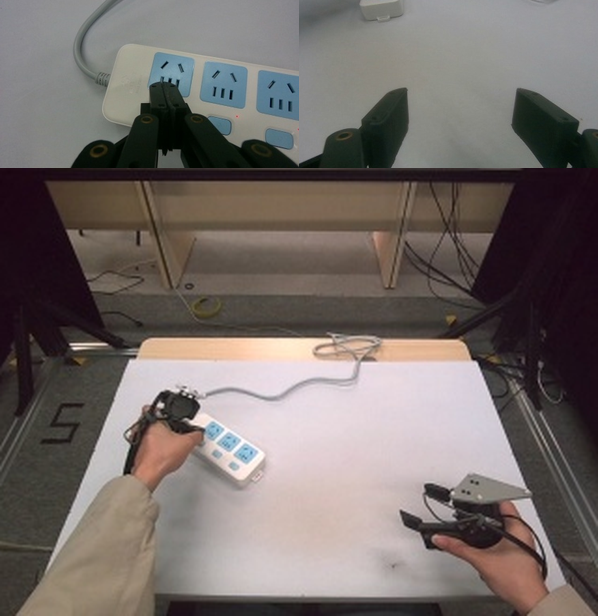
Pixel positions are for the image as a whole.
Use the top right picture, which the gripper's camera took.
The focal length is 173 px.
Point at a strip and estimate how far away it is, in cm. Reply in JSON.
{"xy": [382, 2], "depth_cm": 29.1}
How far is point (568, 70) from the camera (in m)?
0.218
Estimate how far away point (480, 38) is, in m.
0.264
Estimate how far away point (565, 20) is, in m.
0.284
